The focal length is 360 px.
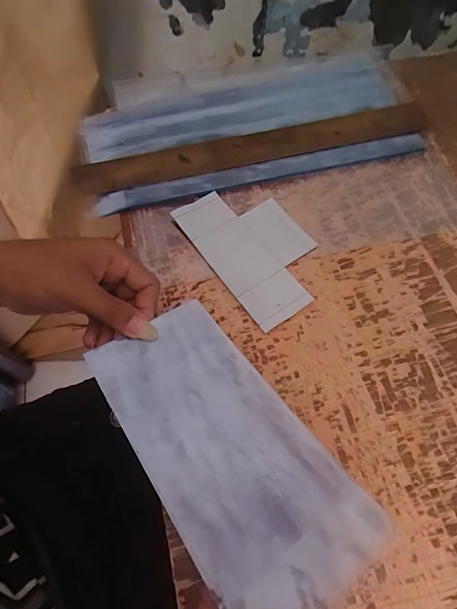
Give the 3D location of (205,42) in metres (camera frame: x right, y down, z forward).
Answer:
(-0.047, -0.551, 0.759)

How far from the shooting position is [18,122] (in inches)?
27.73

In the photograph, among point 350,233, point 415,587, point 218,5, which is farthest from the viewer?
point 218,5

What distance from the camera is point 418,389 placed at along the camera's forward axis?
309 mm

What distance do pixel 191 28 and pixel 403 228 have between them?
0.63 meters

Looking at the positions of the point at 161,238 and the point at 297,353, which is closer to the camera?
the point at 297,353

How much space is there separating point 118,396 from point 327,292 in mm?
213

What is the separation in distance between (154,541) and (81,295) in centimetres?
29.0

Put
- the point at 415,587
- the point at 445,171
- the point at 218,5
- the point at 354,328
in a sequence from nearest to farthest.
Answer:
the point at 415,587, the point at 354,328, the point at 445,171, the point at 218,5

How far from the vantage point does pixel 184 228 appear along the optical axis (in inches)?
14.95

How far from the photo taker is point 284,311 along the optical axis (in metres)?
0.34

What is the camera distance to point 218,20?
71.5 cm

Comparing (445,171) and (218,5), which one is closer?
(445,171)

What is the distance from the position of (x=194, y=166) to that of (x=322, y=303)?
21.6 centimetres

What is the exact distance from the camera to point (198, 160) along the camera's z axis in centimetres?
41.8

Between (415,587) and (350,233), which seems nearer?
(415,587)

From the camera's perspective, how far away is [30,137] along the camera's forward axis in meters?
0.73

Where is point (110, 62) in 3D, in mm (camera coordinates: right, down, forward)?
(-240, -495, 736)

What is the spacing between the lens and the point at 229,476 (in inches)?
9.17

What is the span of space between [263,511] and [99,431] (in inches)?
10.71

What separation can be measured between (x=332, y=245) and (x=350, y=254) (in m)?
0.02

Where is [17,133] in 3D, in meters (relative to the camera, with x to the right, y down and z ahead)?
(-0.423, -0.342, 0.723)

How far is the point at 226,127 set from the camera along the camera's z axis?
0.44 m
